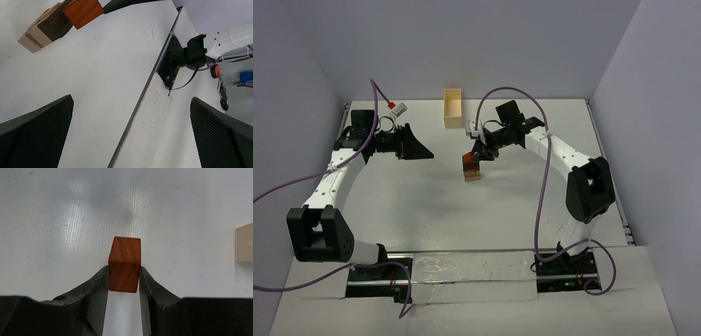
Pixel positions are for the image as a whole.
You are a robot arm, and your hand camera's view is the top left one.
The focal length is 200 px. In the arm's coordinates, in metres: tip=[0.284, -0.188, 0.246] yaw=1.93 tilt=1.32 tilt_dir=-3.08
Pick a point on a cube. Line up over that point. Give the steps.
Cube: at (83, 8)
Going straight down, the gripper lands at: (12, 116)
Offset right in the picture ≈ 0.005 m
Offset up in the picture ≈ 0.120 m
Picture right, in the arm's axes = (cos(yaw), sin(yaw)) = (cos(1.93), sin(1.93)) = (-0.352, 0.936)
Picture up, in the arm's axes = (-sin(yaw), cos(yaw)) = (-0.936, -0.352)
Move = offset right × picture right + offset up × picture up = 0.005 × (-0.352, 0.936) + 0.120 × (-0.936, -0.352) = (-0.114, -0.038) m
Target = tip + move = (0.284, -0.188) + (-0.114, -0.038) = (0.170, -0.226) m
Distance to move = √((-0.114)² + (-0.038)²) = 0.120 m
Lined up to begin with (within 0.02 m)? 0.120 ≥ 0.02, so no
